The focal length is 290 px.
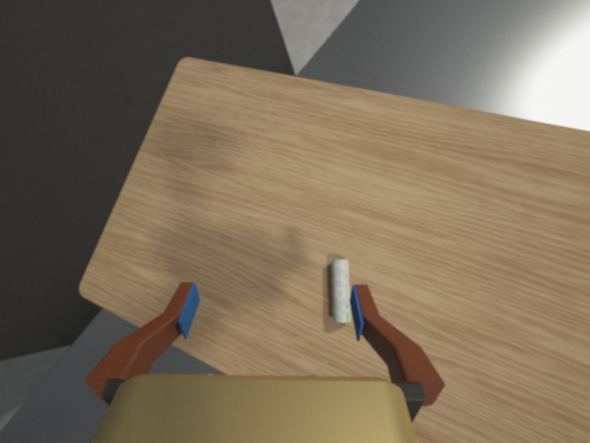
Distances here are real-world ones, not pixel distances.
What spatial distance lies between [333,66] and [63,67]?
0.41m

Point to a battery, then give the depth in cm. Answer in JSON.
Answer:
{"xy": [341, 291], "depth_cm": 23.3}

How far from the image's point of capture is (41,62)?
1.325 ft

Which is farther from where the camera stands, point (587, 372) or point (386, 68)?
point (386, 68)

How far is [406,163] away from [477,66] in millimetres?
110

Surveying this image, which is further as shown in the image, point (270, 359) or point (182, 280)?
point (182, 280)

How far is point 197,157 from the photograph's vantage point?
307 mm

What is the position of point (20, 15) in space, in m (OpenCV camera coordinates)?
(-0.345, -0.258, 0.361)

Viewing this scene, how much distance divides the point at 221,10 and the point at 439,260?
0.60 metres

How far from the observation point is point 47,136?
466 mm

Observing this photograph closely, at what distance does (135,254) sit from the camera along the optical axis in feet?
0.99

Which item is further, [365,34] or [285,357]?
[365,34]

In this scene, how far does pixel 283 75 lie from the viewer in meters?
0.30

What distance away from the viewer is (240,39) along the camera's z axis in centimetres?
62.9

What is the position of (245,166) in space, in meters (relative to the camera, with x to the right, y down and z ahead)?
(-0.050, -0.056, 0.292)

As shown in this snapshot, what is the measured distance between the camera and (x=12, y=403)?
1191 millimetres

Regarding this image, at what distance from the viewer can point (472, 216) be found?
9.23 inches

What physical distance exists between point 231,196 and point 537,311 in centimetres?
27.1
